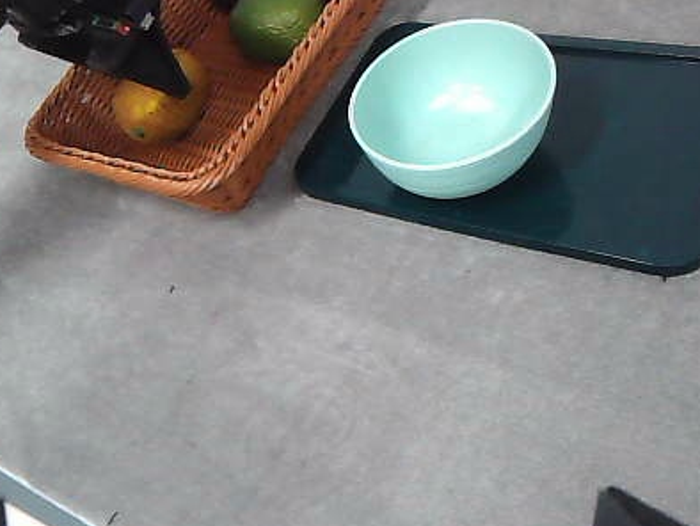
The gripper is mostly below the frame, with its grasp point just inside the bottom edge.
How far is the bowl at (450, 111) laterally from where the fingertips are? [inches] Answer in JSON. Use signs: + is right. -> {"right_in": 3.8}
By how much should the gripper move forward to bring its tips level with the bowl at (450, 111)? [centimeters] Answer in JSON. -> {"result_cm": 43.0}
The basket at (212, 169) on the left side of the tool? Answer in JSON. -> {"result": true}
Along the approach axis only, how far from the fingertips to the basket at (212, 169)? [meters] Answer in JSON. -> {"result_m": 0.392}
